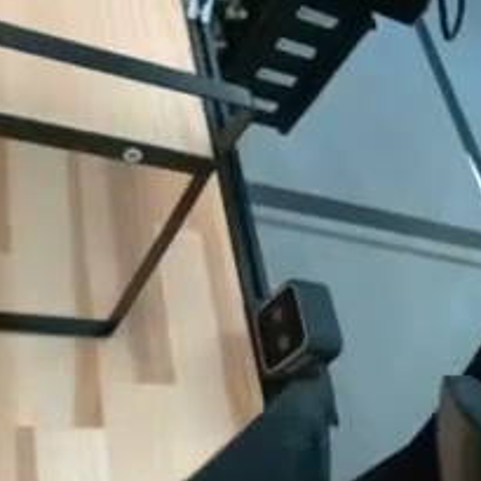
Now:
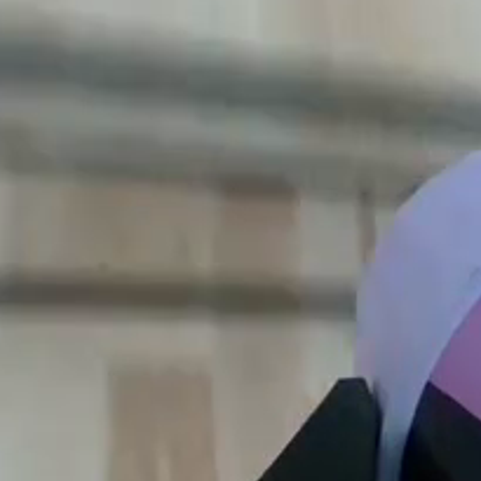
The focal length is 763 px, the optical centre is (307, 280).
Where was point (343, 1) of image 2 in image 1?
[17, 13]
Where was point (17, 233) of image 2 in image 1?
out of view
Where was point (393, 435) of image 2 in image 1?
on the gripper
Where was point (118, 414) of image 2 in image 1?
out of view
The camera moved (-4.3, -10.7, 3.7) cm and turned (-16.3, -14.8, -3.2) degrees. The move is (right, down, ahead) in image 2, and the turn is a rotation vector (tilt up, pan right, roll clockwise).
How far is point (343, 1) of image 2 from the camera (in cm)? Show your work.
Match in image 1: (17, 13)
Lens distortion: small
With the camera's turn undone = (17, 13) rotated by (16.3, 14.8, 3.2) degrees = (223, -251)
Shift in y = -251 - 1 = -252 px
Pixels from centre = -251 - 280 = -531 px
Depth = (focal length * move down - pixels from centre * move ahead) / shift = (763 * (-10.7) - (-531) * 3.7) / (-252) = (-8164.1 - (-1964.7)) / (-252) = -6199.4 / (-252) = 24.6 cm
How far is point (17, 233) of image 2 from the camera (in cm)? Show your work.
Match in image 1: out of view, so can't triangulate
Estimated depth: about 33.5 cm
